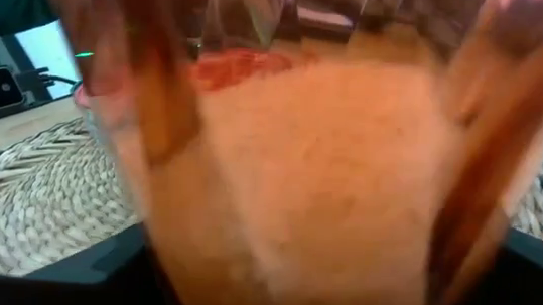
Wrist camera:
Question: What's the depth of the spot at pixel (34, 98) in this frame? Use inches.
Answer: ~16 inches

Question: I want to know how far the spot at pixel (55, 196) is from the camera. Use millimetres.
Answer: ~195 millimetres

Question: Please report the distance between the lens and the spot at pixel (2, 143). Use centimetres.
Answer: ~30 centimetres

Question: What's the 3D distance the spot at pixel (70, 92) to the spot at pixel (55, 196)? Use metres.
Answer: ~0.32 metres

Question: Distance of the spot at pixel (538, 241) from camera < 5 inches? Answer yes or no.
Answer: yes

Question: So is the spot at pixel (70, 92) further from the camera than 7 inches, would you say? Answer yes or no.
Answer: yes

